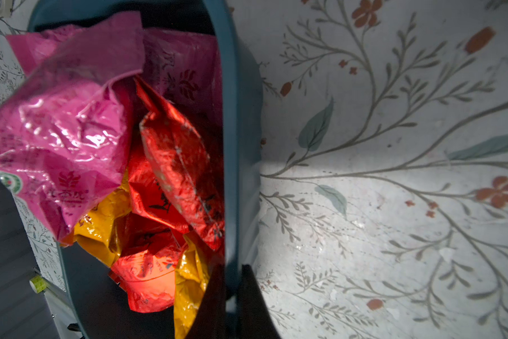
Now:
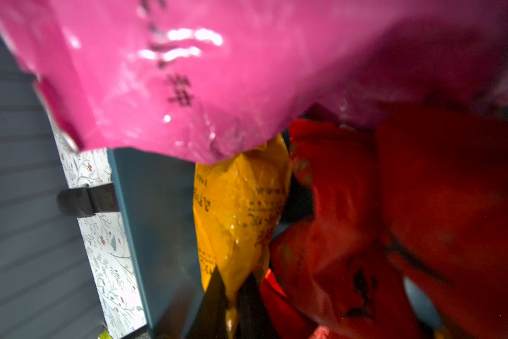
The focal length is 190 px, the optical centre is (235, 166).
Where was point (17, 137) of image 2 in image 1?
out of view
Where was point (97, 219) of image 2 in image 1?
hidden
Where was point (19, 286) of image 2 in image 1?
out of view
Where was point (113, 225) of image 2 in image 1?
hidden
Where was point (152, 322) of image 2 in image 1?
moved
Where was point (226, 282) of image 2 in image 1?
moved
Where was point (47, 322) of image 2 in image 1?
out of view
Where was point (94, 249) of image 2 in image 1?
hidden
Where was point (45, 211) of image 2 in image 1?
out of view
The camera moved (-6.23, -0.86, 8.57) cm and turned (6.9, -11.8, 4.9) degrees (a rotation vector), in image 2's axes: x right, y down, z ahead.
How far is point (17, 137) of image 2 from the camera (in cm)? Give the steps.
Match in image 1: out of view, so can't triangulate
Depth by eye: about 36.8 cm
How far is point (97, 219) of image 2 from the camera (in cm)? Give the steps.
Match in image 1: hidden, so can't triangulate
Depth by eye: about 32.6 cm
